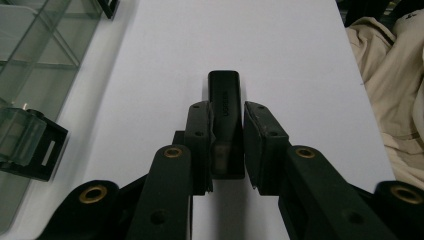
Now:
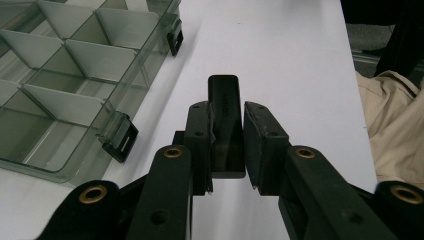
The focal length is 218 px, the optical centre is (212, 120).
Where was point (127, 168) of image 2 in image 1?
[59, 185]
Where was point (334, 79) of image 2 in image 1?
[318, 28]
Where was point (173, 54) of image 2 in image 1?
[108, 16]
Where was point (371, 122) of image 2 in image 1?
hidden
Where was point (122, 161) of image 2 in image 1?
[47, 179]
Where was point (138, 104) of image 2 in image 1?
[65, 91]
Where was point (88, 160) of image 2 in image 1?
out of view
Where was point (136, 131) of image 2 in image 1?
[64, 131]
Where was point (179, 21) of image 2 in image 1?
out of view
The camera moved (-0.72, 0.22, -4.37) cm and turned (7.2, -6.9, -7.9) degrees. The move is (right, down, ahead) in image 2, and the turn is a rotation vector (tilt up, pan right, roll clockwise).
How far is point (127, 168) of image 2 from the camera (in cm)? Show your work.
Match in image 1: (59, 185)
Lens distortion: small
Corrected for the turn = (59, 185) rotated by (-7.2, 6.9, 7.9) degrees = (82, 190)
Shift in x = 82 - 127 = -45 px
Pixels from centre = 82 - 212 = -130 px
Depth = (focal length * move right - pixels from centre * move ahead) / shift = (218 * (-0.72) - (-130) * (-4.37)) / (-45) = (-156.96 - 568.1) / (-45) = -725.06 / (-45) = 16.1 cm
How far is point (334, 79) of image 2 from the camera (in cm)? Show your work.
Match in image 1: (318, 28)
Lens distortion: small
Corrected for the turn = (318, 28) rotated by (-7.2, 6.9, 7.9) degrees = (358, 71)
Shift in x = 358 - 334 = 24 px
Pixels from centre = 358 - 212 = 146 px
Depth = (focal length * move right - pixels from centre * move ahead) / shift = (218 * (-0.72) - 146 * (-4.37)) / 24 = (-156.96 - (-638.02)) / 24 = 481.06 / 24 = 20.0 cm
